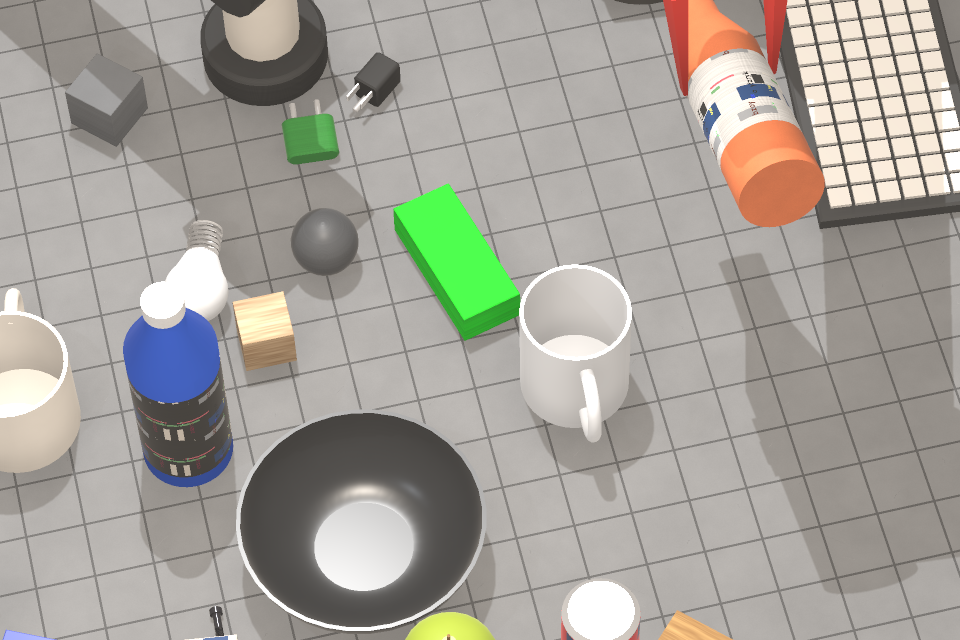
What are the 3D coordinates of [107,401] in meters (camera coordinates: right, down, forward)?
(-0.276, 0.060, 2.589)

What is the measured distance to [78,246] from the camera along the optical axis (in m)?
2.661

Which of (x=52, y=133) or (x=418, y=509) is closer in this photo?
(x=418, y=509)

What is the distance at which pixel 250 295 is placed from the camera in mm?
2635

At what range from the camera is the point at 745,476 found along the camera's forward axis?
254.8 centimetres

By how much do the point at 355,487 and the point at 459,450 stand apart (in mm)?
88

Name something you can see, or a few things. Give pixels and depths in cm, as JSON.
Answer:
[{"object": "bulb", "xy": [202, 270], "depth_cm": 259.2}, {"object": "mug", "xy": [575, 347], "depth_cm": 260.3}]

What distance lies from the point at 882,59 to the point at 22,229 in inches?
26.66

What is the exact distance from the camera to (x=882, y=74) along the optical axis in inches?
106.73

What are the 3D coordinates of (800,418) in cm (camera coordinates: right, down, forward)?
(23.6, 7.2, 257.3)

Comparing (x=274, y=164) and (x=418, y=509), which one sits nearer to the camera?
(x=418, y=509)

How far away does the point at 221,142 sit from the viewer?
2.708 metres

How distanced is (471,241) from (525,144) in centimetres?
12.0

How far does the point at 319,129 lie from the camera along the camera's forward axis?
2.695 metres

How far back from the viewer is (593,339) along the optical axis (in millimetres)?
2606

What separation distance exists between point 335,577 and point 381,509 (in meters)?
0.064

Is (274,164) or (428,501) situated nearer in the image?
(428,501)

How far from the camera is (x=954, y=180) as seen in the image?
265.9 cm
